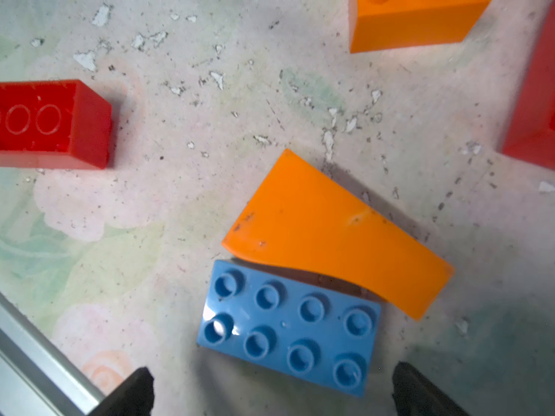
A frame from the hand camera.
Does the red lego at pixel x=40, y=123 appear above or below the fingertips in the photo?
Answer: above
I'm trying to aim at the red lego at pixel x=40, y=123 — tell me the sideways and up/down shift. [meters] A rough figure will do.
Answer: left by 0.10 m, up by 0.08 m
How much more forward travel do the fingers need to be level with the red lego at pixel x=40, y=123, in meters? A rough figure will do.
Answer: about 0.06 m
